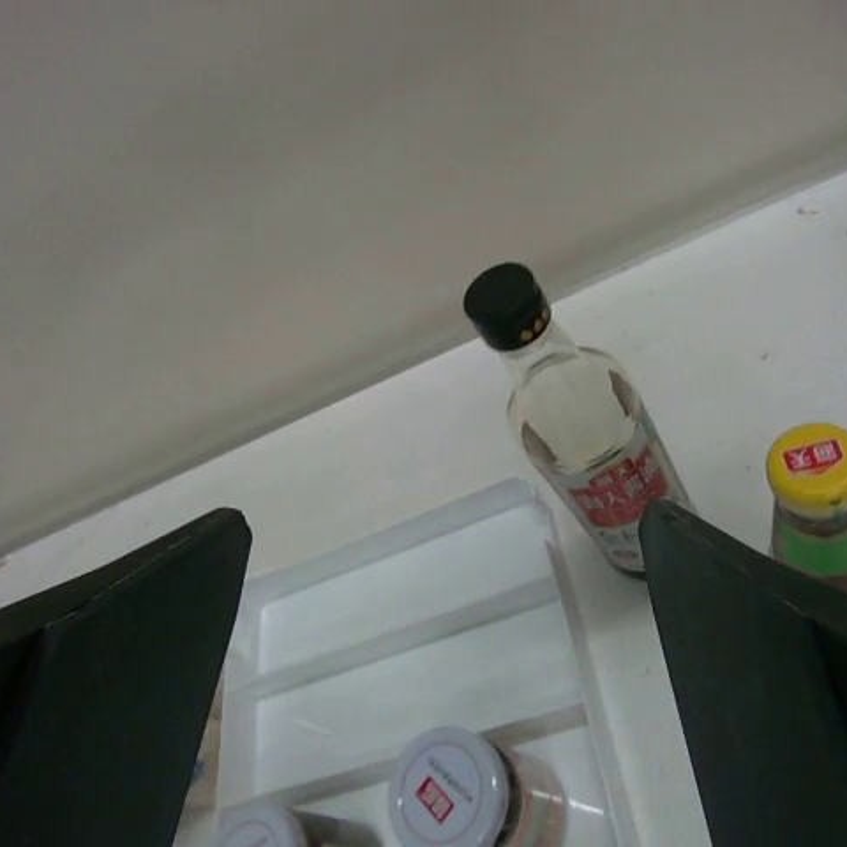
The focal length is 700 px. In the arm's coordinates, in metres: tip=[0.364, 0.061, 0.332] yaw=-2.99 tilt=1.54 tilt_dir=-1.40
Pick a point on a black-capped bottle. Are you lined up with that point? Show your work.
Black-capped bottle: at (581, 424)
Where the gripper would land if it went straight down: (730, 783)
Gap right in the image ≈ -0.005 m
Gap up in the image ≈ 0.122 m
Image right, in the arm's axes = (cos(yaw), sin(yaw)) = (cos(-2.99), sin(-2.99)) = (-0.989, -0.151)
Image up, in the arm's axes = (-sin(yaw), cos(yaw)) = (0.151, -0.989)
Move = gap right × image right + gap up × image up = -0.005 × (-0.989, -0.151) + 0.122 × (0.151, -0.989) = (0.023, -0.120) m
Target = tip + move = (0.364, 0.061) + (0.023, -0.120) = (0.387, -0.059) m
Distance to move = √(0.023² + (-0.120)²) = 0.122 m
Lined up (within 0.02 m)? 0.122 ≥ 0.02, so no
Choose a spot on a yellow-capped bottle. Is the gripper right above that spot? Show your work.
Yellow-capped bottle: at (828, 533)
Where the gripper would land if it went straight down: (730, 783)
Gap right in the image ≈ 0.078 m
Gap up in the image ≈ 0.050 m
Image right, in the arm's axes = (cos(yaw), sin(yaw)) = (cos(-2.99), sin(-2.99)) = (-0.989, -0.151)
Image up, in the arm's axes = (-sin(yaw), cos(yaw)) = (0.151, -0.989)
Move = gap right × image right + gap up × image up = 0.078 × (-0.989, -0.151) + 0.050 × (0.151, -0.989) = (-0.070, -0.061) m
Target = tip + move = (0.364, 0.061) + (-0.070, -0.061) = (0.294, 0.000) m
Distance to move = √((-0.070)² + (-0.061)²) = 0.093 m
Lined up (within 0.02 m)? 0.093 ≥ 0.02, so no
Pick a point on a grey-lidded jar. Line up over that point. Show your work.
Grey-lidded jar: at (459, 793)
Where the gripper would land if it went straight down: (730, 783)
Gap right in the image ≈ -0.111 m
Gap up in the image ≈ -0.009 m
Image right, in the arm's axes = (cos(yaw), sin(yaw)) = (cos(-2.99), sin(-2.99)) = (-0.989, -0.151)
Image up, in the arm's axes = (-sin(yaw), cos(yaw)) = (0.151, -0.989)
Move = gap right × image right + gap up × image up = -0.111 × (-0.989, -0.151) + (-0.009) × (0.151, -0.989) = (0.108, 0.026) m
Target = tip + move = (0.364, 0.061) + (0.108, 0.026) = (0.472, 0.087) m
Distance to move = √(0.108² + 0.026²) = 0.111 m
Already lined up (within 0.02 m)? 0.111 ≥ 0.02, so no
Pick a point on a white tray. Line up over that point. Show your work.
White tray: at (429, 625)
Where the gripper would land if it went straight down: (730, 783)
Gap right in the image ≈ -0.174 m
Gap up in the image ≈ 0.114 m
Image right, in the arm's axes = (cos(yaw), sin(yaw)) = (cos(-2.99), sin(-2.99)) = (-0.989, -0.151)
Image up, in the arm's axes = (-sin(yaw), cos(yaw)) = (0.151, -0.989)
Move = gap right × image right + gap up × image up = -0.174 × (-0.989, -0.151) + 0.114 × (0.151, -0.989) = (0.189, -0.086) m
Target = tip + move = (0.364, 0.061) + (0.189, -0.086) = (0.553, -0.025) m
Distance to move = √(0.189² + (-0.086)²) = 0.208 m
Already lined up (within 0.02 m)? 0.208 ≥ 0.02, so no
